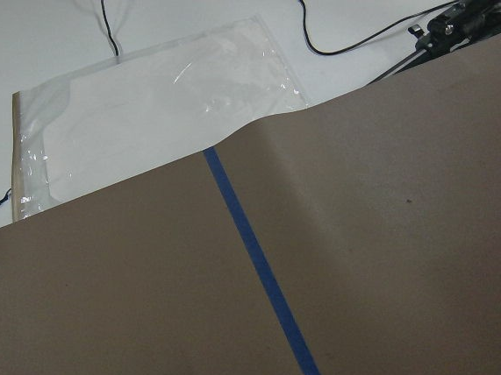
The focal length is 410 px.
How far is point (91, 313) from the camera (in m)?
0.303
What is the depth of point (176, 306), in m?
0.295
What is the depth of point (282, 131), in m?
0.352
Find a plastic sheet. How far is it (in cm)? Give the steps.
Position in the image: (111, 120)
Edge pixels: (14, 157), (280, 56)
Size in pixels = sqrt((280 - 14)^2 + (157 - 56)^2) = 285 px
True size ≈ 37.5 cm
Distance = focal length * true size / size in pixels = 410 * 37.5 / 285 = 53.9 cm
